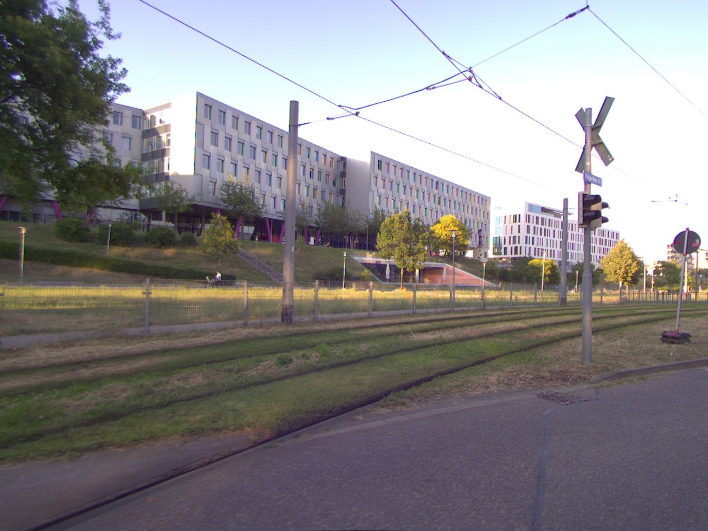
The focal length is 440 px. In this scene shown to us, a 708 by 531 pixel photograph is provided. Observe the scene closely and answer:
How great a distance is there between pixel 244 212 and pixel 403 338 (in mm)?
63457

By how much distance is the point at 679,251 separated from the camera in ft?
36.0

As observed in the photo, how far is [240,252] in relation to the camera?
5897 centimetres

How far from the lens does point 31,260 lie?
4109 cm

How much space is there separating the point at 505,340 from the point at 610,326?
19.5 ft

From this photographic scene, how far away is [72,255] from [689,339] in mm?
47937

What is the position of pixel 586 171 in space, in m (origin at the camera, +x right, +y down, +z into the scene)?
(4.17, -1.62, 7.77)

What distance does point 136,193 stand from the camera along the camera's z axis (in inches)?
554

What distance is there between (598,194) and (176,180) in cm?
6156

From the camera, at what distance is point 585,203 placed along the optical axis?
782 centimetres

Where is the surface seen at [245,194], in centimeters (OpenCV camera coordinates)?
(-1703, -1079, 6896)

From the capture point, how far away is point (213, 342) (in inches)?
336

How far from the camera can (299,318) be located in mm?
12940

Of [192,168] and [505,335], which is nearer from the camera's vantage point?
[505,335]

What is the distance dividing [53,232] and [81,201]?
1654 inches

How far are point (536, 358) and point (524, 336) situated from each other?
9.01ft

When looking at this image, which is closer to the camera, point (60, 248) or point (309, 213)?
point (60, 248)

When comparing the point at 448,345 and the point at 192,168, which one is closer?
the point at 448,345

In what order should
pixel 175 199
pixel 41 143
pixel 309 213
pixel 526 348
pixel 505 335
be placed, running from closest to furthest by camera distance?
1. pixel 526 348
2. pixel 505 335
3. pixel 41 143
4. pixel 175 199
5. pixel 309 213

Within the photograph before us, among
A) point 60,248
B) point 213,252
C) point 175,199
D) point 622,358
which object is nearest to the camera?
point 622,358

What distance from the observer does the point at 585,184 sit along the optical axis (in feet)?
26.0

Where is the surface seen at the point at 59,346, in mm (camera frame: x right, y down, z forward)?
(-5221, 1375, 7809)

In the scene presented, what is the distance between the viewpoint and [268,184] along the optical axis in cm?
7864
